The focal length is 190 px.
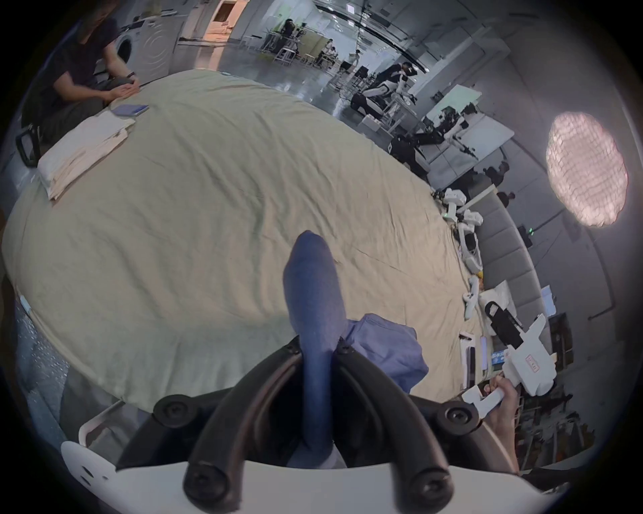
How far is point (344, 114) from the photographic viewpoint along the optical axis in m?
2.573

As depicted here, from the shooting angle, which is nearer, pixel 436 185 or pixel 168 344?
pixel 168 344

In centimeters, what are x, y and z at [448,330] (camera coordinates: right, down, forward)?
(40.6, 23.5, 49.0)

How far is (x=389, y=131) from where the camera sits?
3028mm

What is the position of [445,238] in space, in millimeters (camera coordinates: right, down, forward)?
(594, -94, 787)

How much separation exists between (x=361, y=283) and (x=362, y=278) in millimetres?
12

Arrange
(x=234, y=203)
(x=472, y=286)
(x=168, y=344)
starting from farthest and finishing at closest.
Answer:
(x=472, y=286), (x=234, y=203), (x=168, y=344)

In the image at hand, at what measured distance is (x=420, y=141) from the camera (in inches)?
83.43

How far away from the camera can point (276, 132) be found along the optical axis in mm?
477

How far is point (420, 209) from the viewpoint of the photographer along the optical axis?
75.1cm

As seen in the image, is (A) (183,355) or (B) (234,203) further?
(B) (234,203)

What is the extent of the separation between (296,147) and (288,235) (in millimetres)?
311

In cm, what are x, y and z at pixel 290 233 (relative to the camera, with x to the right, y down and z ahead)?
(-5.9, -4.5, 34.4)

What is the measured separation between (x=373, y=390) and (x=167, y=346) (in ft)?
0.836

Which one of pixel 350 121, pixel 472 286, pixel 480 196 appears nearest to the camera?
pixel 472 286

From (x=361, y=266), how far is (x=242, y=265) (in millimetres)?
244

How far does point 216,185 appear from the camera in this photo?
30.6cm

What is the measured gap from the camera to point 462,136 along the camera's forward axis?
2213 mm

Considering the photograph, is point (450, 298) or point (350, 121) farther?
point (350, 121)

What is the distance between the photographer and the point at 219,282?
24.6 centimetres

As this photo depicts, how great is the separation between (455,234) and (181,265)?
1.174m

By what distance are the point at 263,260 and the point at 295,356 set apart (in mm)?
231

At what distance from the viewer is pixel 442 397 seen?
0.357 metres
